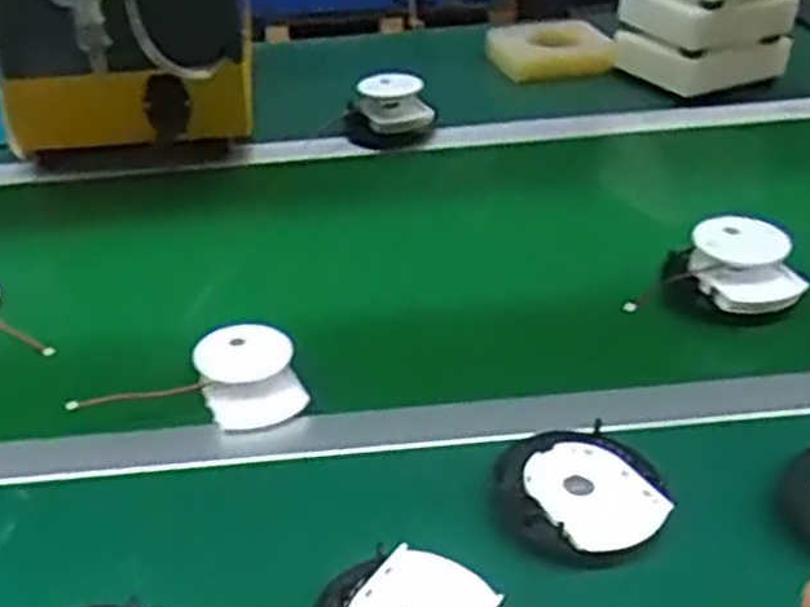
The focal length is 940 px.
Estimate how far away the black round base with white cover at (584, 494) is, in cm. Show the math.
Endpoints: (493, 500), (674, 501)
True size ≈ 10.3 cm
Size in pixels = √((674 - 493)² + (501 - 500)²) = 181 px
Depth = focal length × true size / size in pixels = 940 × 10.3 / 181 = 53.5 cm
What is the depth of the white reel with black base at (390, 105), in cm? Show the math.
Endpoints: (344, 115), (436, 115)
True size ≈ 9.6 cm
Size in pixels = 436 - 344 = 92 px
Depth = focal length × true size / size in pixels = 940 × 9.6 / 92 = 98.1 cm
